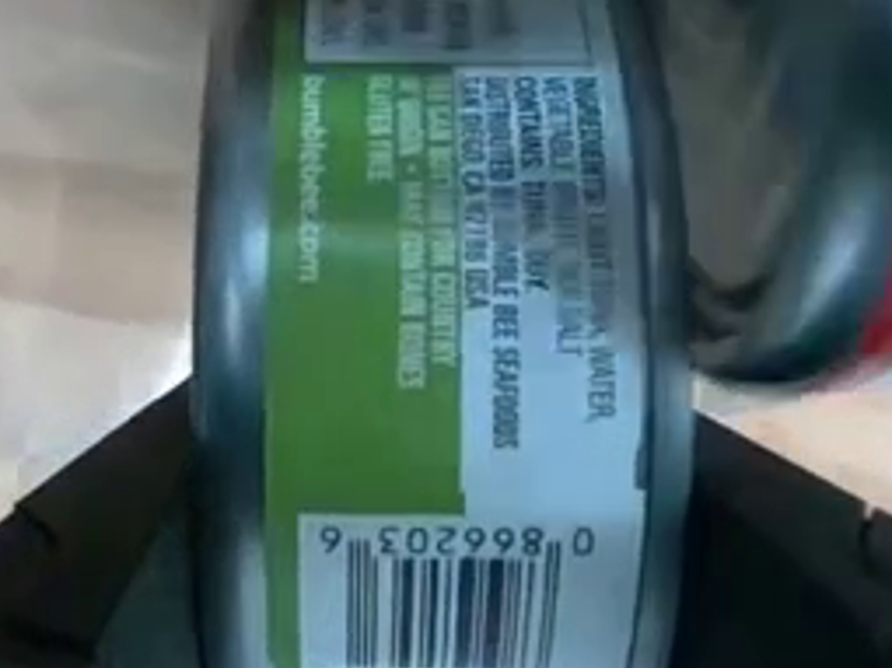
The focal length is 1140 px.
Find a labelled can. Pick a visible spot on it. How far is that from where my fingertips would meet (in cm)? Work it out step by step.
Where the fingertips would meet: pixel (412, 408), depth ≈ 11.0 cm
Labelled can: pixel (442, 361), depth ≈ 7.3 cm
Ahead = object depth - fingertip depth = 7.3 - 11.0 = -3.7 cm
Right of the fingertips ≈ -0.1 cm
Down from the fingertips ≈ -0.9 cm
Total distance = sqrt(ahead^2 + right^2 + down^2) = sqrt((-3.7)^2 + (-0.1)^2 + (-0.9)^2) = 3.8 cm
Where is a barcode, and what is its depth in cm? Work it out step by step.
Pixel: (449, 617)
Edges: (347, 606), (557, 609)
Size in pixels = sqrt((557 - 347)^2 + (609 - 606)^2) = 210 px
Real size ≈ 1.4 cm
Depth = focal length * real size / size in pixels = 1140 * 1.4 / 210 = 7.6 cm
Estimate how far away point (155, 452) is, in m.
0.084
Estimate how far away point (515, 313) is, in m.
0.073
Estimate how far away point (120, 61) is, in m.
0.158
